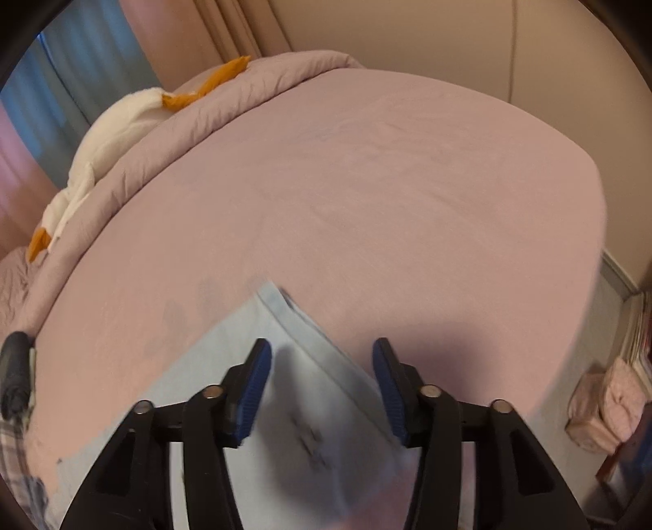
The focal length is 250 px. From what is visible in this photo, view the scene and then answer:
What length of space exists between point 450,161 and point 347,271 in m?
0.178

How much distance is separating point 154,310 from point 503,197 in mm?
392

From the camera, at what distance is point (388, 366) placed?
9.3 centimetres

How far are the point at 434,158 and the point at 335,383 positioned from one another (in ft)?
0.819

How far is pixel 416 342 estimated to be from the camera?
0.515ft

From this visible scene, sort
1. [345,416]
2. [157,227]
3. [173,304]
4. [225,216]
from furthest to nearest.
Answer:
[157,227] → [225,216] → [173,304] → [345,416]

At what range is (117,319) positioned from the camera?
10.00 inches

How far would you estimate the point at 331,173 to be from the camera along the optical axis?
0.267 m

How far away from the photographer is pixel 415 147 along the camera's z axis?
0.848ft

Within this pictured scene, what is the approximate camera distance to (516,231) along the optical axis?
173mm

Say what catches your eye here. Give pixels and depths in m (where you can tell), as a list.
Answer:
- rolled pink duvet (228, 102): 0.454 m
- white-and-orange plush toy (118, 131)

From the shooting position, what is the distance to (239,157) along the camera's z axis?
0.354 metres

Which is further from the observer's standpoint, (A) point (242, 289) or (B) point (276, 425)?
(A) point (242, 289)

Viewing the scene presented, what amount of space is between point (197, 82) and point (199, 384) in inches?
41.46

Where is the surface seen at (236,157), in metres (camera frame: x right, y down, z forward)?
(-0.141, -0.194, 0.356)

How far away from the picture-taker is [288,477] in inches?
4.88

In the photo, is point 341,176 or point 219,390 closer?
point 219,390

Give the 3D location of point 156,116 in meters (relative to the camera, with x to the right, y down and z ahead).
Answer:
(-0.484, -0.466, 0.493)
